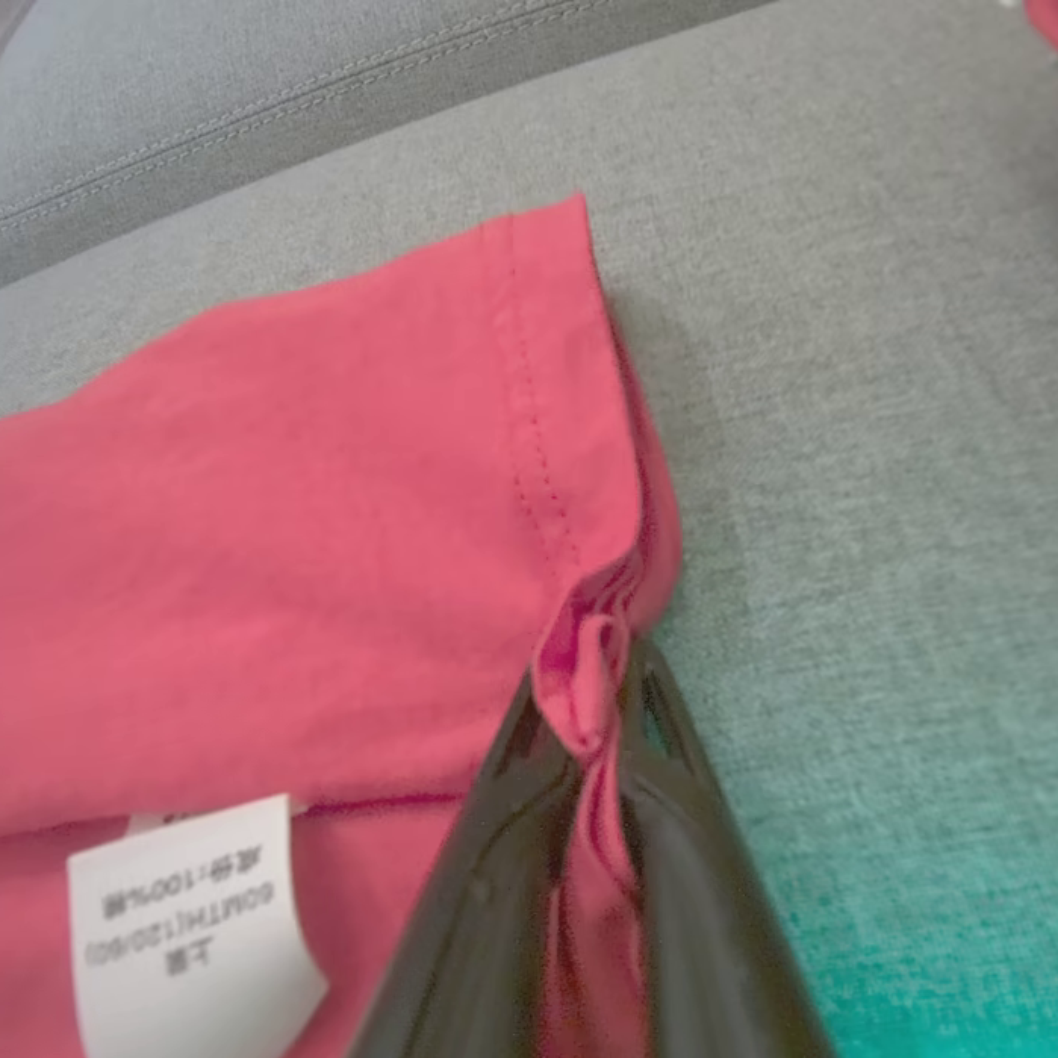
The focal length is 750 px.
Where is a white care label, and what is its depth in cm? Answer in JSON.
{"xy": [192, 931], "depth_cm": 8.1}
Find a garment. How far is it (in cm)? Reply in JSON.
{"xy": [223, 500], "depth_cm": 12.2}
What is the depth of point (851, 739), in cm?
9.1
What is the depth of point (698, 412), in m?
0.12
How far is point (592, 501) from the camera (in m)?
0.10
